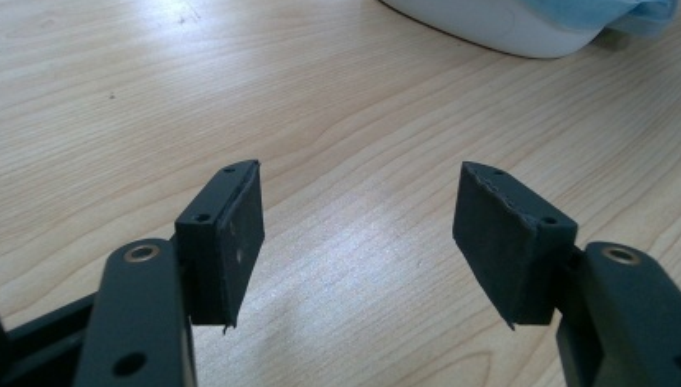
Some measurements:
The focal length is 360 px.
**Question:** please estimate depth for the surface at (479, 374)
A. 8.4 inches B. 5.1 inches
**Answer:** B

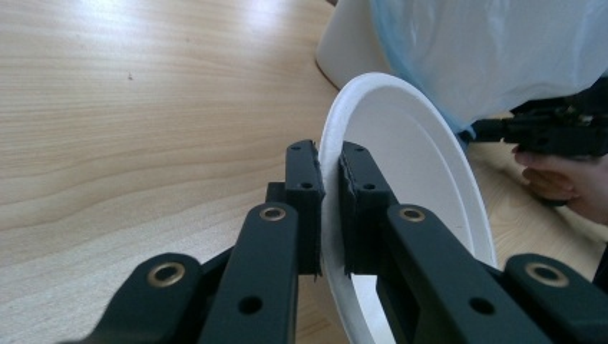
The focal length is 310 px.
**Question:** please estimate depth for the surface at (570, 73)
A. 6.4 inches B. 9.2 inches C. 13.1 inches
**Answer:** B

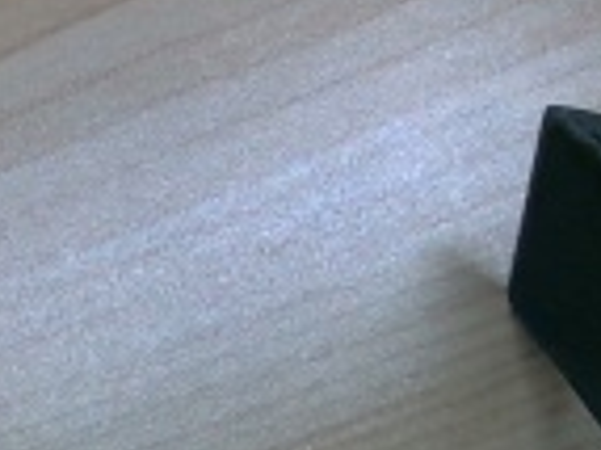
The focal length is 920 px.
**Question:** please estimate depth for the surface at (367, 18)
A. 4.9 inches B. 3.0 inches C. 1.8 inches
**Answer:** A

